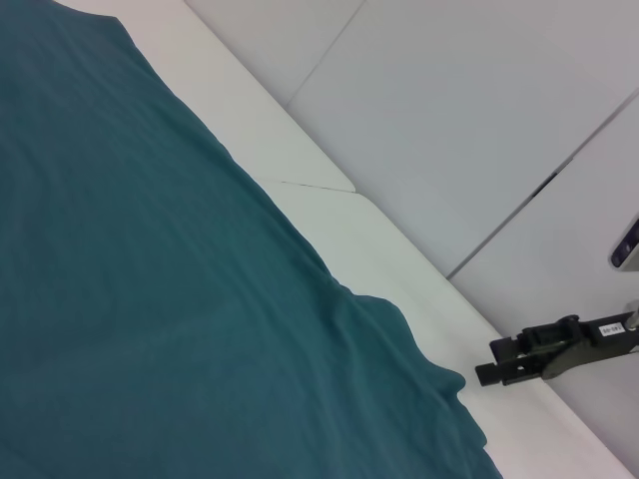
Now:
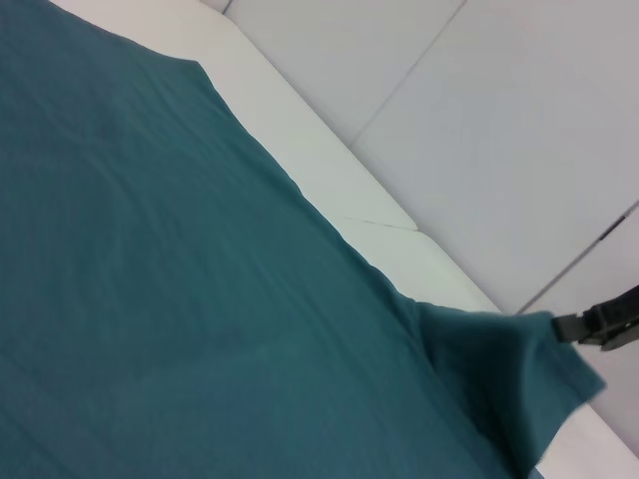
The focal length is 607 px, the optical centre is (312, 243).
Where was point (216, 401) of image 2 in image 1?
[132, 384]
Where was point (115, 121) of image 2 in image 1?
[19, 83]
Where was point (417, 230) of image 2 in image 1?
[355, 191]
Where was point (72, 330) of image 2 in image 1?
out of view
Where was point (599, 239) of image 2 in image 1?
[531, 196]
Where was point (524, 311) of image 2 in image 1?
[460, 270]
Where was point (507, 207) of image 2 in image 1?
[443, 167]
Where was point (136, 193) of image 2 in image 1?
[42, 162]
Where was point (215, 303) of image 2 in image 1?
[133, 279]
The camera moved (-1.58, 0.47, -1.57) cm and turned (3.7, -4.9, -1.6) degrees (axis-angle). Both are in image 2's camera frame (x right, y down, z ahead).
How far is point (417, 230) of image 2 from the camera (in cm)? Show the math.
Match in image 1: (355, 191)
Lens distortion: small
Corrected for the turn = (355, 191) rotated by (-3.7, 4.9, 1.6) degrees = (408, 232)
Disparity in x = 408 − 417 = -9 px, too small to triangulate
Depth ≈ 90.1 cm
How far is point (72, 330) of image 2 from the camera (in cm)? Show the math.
Match in image 1: out of view, so can't triangulate
Depth ≈ 30.7 cm
